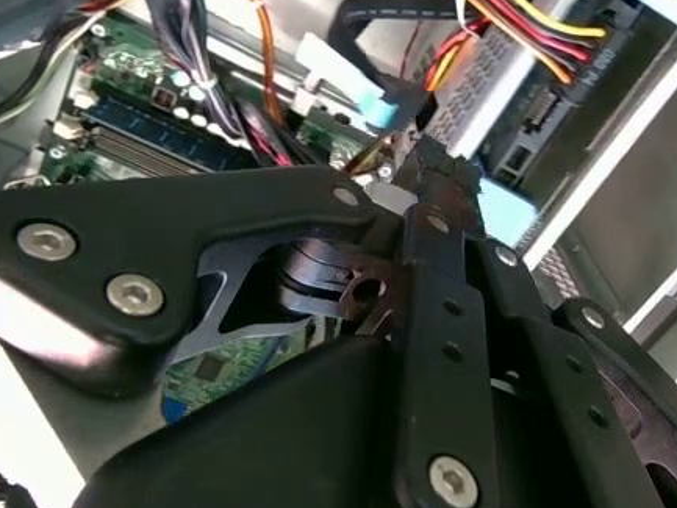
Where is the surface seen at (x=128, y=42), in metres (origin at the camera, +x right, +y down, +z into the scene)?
(-0.102, -0.103, 0.305)

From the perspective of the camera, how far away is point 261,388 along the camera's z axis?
0.244 ft

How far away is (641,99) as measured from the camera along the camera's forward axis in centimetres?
17.6

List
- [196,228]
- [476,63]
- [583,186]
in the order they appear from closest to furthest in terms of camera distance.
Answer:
[196,228]
[583,186]
[476,63]

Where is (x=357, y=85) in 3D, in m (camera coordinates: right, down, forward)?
(0.005, -0.041, 0.150)

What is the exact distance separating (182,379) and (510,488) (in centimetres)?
37.1

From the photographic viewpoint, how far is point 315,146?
0.339 metres

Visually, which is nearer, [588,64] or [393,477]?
[393,477]

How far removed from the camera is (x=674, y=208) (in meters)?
0.235

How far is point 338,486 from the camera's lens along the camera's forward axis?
0.219 feet

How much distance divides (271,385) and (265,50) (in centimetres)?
23.9

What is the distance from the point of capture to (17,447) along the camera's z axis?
0.075 m

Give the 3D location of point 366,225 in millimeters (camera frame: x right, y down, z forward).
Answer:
(5, -5, 113)

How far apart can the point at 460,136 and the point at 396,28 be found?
136 millimetres

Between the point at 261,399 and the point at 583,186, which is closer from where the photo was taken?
the point at 261,399

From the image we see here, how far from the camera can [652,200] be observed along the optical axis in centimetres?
24.9

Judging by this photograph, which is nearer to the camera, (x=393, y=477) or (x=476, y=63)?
(x=393, y=477)

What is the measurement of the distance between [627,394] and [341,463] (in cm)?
5.9

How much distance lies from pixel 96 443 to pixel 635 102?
0.171 meters

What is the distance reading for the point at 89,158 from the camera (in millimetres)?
338

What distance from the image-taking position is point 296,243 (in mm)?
108

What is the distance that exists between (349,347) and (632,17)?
0.136 metres

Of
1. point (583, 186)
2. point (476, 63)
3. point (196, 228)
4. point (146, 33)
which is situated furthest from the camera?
point (146, 33)
